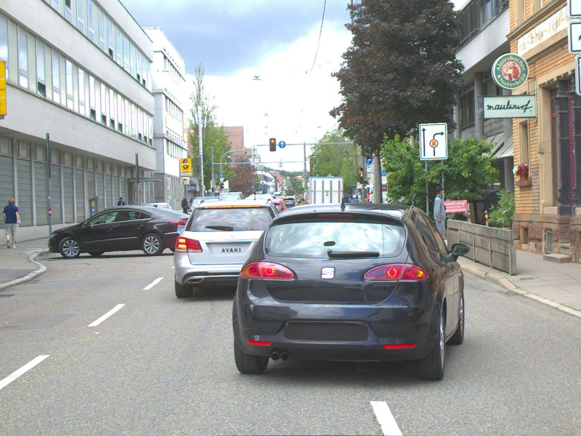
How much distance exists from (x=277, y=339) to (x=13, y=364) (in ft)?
12.0

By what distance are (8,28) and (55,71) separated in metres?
8.61

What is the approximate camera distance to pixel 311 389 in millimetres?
9879

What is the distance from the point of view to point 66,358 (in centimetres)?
1225

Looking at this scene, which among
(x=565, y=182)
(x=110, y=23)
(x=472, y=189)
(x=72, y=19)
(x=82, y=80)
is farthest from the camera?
(x=110, y=23)

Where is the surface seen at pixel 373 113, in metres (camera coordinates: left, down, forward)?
(-3.96, -4.94, 58.98)

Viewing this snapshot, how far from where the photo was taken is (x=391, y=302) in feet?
31.0

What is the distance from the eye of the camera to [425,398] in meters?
9.54

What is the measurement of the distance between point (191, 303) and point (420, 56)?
105 feet

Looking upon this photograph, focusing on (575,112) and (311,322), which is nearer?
(311,322)

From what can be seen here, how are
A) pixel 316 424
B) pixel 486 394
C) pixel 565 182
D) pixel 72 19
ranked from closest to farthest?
pixel 316 424, pixel 486 394, pixel 565 182, pixel 72 19

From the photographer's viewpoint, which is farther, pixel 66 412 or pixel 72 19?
pixel 72 19

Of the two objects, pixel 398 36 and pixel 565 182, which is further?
pixel 398 36

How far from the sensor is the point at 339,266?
31.2ft

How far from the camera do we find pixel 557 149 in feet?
88.7

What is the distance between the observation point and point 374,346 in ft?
30.6

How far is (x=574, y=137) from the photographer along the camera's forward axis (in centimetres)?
2539

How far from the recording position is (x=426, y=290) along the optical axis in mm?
9438

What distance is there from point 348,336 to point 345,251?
916 millimetres

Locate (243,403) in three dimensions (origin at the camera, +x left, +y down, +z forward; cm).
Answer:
(35, 135, 915)

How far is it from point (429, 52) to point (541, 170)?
21659 millimetres

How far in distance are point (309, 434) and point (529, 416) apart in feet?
5.87

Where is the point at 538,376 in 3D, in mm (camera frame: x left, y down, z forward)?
(-2138, 1351, 10697)
